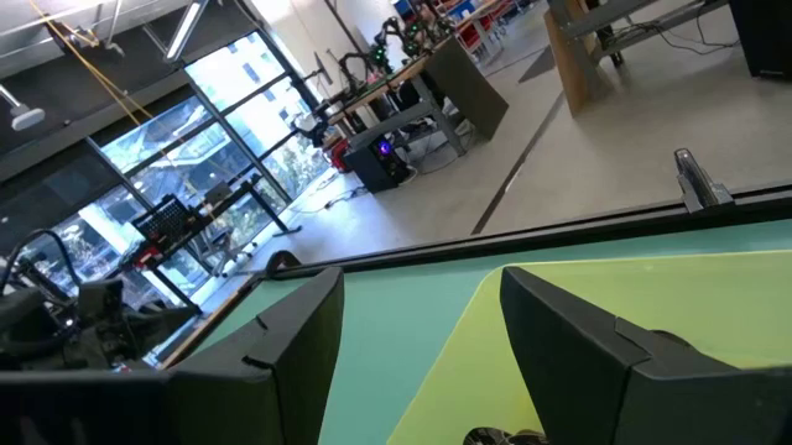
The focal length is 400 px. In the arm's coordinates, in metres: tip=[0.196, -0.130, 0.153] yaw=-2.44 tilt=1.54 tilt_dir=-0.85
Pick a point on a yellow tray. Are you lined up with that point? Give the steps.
Yellow tray: at (496, 352)
Where the gripper would land if it went straight down: below the picture
Offset right in the picture ≈ -0.017 m
Offset up in the picture ≈ 0.122 m
Picture right, in the arm's axes = (cos(yaw), sin(yaw)) = (cos(-2.44), sin(-2.44)) = (-0.764, -0.645)
Picture up, in the arm's axes = (-sin(yaw), cos(yaw)) = (0.645, -0.764)
Move = offset right · picture right + offset up · picture up = -0.017 · (-0.764, -0.645) + 0.122 · (0.645, -0.764) = (0.092, -0.082) m
Goal = tip + move = (0.196, -0.130) + (0.092, -0.082) = (0.288, -0.212) m
Length of the move = √(0.092² + (-0.082)²) = 0.123 m
Lined up (within 0.02 m)? 0.123 ≥ 0.02, so no
